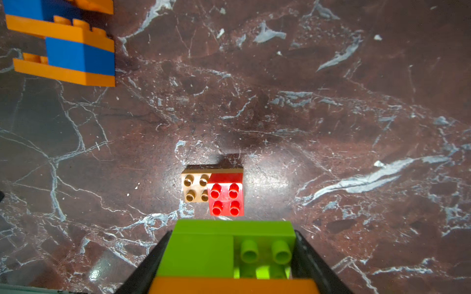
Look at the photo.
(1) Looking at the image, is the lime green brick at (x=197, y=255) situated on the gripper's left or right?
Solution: left
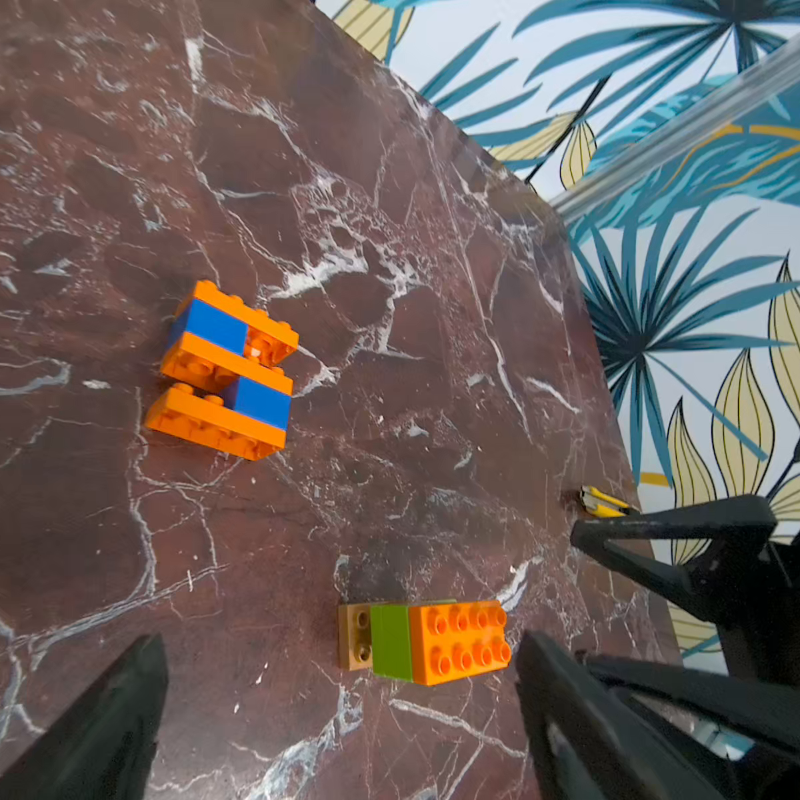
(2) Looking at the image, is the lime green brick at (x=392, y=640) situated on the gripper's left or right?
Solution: right
